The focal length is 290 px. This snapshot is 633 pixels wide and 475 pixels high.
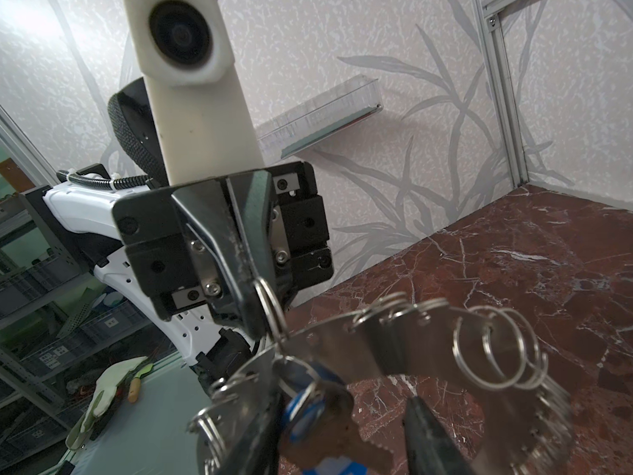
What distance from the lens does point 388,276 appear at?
0.663 m

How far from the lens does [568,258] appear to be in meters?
0.445

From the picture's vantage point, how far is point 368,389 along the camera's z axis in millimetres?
441

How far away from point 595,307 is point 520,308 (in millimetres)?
88

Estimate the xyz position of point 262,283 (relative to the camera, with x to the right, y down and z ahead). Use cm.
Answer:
(-1.6, 1.3, 8.8)

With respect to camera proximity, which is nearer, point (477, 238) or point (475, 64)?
point (477, 238)

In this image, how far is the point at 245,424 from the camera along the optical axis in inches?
3.39

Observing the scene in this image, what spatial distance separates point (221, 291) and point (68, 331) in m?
2.617

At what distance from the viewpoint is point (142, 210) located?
0.448 feet

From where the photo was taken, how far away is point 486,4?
599mm

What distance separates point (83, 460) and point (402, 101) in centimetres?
104.7

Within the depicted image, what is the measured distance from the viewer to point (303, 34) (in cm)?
63.3

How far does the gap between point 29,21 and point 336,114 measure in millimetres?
603

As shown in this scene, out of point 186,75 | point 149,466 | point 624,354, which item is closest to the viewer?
point 186,75

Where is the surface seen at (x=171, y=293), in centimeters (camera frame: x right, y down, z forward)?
(-7.7, 2.9, 16.1)

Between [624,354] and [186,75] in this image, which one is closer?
[186,75]

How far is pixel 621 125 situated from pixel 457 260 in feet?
1.138

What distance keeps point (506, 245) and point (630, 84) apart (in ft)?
0.982

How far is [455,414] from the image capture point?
344 mm

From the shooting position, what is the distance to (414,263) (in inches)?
25.65

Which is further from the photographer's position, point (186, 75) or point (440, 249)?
point (440, 249)

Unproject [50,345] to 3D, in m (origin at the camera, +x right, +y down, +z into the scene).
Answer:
(-1.787, 0.691, 2.078)

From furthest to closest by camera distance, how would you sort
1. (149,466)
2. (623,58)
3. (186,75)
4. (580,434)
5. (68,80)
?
(68,80) → (149,466) → (623,58) → (580,434) → (186,75)
